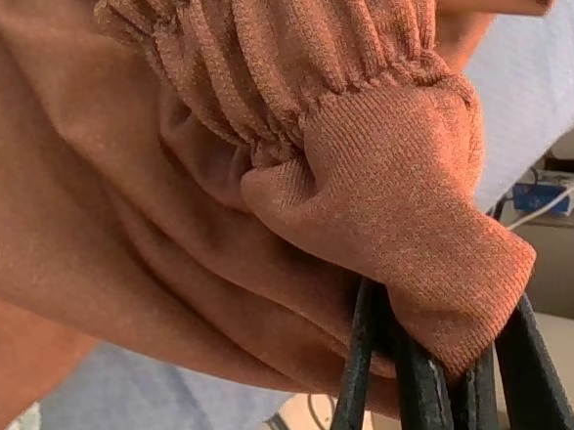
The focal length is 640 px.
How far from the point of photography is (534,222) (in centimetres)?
132.3

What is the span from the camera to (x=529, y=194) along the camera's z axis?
1.317 meters

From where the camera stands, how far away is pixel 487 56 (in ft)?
1.366

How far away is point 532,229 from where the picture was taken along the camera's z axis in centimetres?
130.7

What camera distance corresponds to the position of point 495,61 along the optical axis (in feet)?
1.389

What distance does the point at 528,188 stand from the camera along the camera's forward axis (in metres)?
1.323

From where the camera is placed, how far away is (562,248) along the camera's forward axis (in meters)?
1.260

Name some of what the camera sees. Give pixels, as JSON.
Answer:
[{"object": "brown fabric", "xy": [380, 198]}]
